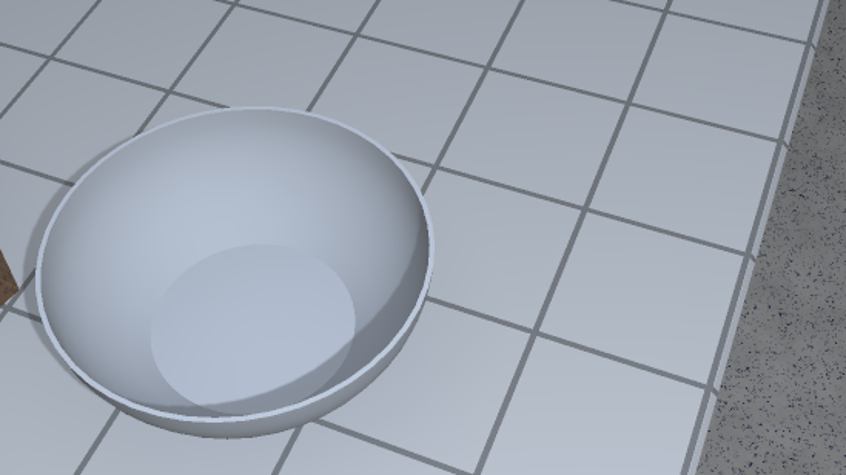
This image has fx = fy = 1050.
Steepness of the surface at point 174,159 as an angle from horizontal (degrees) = 69 degrees
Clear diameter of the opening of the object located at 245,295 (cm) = 11.9 centimetres
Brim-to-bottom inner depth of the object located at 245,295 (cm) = 4.2 centimetres
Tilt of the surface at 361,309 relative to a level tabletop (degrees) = 41 degrees
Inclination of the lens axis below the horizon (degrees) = 51 degrees
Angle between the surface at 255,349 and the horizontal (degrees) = 0 degrees
